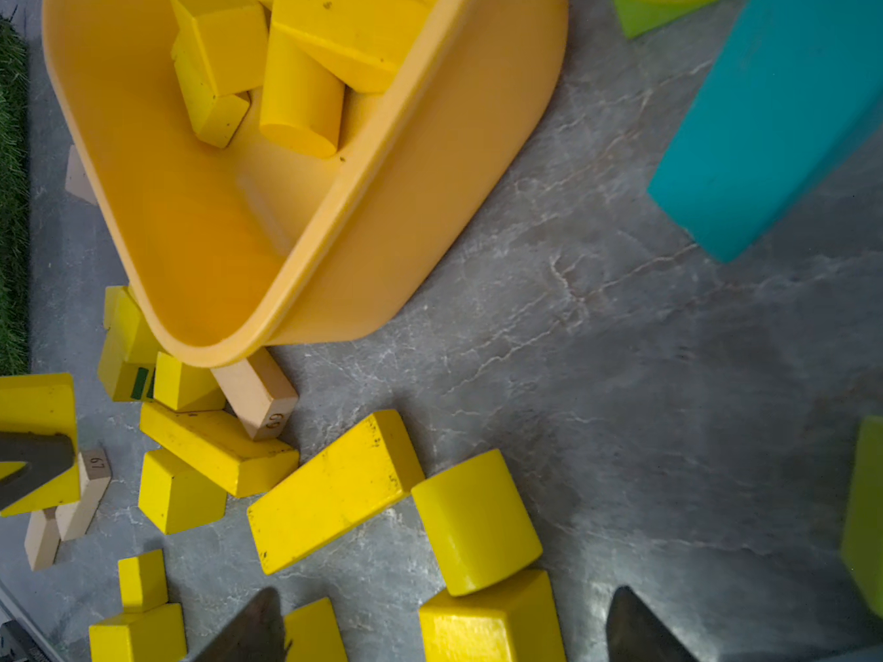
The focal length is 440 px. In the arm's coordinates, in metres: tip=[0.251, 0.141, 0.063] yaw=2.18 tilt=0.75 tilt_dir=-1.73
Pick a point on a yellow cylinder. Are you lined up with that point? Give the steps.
Yellow cylinder: pixel (474, 522)
Going straight down, the gripper lands at: (497, 573)
Gap right in the image ~ -0.008 m
Gap up in the image ~ 0.010 m
Image right, in the arm's axes = (cos(yaw), sin(yaw)) = (cos(2.18), sin(2.18)) = (-0.572, 0.820)
Image up, in the arm's axes = (-sin(yaw), cos(yaw)) = (-0.820, -0.572)
Move = gap right * image right + gap up * image up = -0.008 * (-0.572, 0.820) + 0.010 * (-0.820, -0.572) = (-0.004, -0.012) m
New position = tip + move = (0.251, 0.141) + (-0.004, -0.012) = (0.247, 0.129) m
Length of the move = sqrt((-0.004)**2 + (-0.012)**2) = 0.013 m
Lined up (within 0.02 m)? 0.013 < 0.02, so yes
